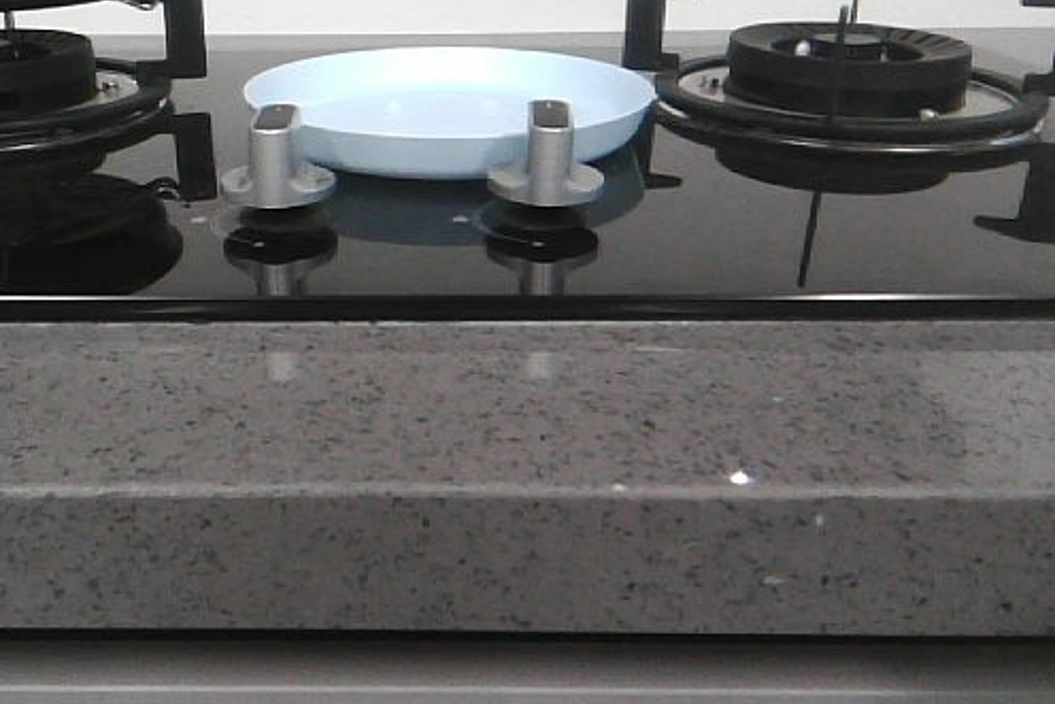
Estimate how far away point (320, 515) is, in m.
0.236
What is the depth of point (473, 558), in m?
0.240
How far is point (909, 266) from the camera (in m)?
0.850
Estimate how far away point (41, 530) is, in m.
0.239
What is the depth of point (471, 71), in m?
0.554
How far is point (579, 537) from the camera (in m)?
0.237
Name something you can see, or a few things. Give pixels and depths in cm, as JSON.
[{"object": "black glass cooktop", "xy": [685, 226], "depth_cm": 83.5}]
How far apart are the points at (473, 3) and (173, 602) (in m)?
0.621
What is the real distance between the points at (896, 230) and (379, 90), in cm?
50.2
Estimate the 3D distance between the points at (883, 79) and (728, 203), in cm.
36.7
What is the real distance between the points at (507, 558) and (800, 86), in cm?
33.2
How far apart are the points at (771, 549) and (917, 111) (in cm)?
31.3
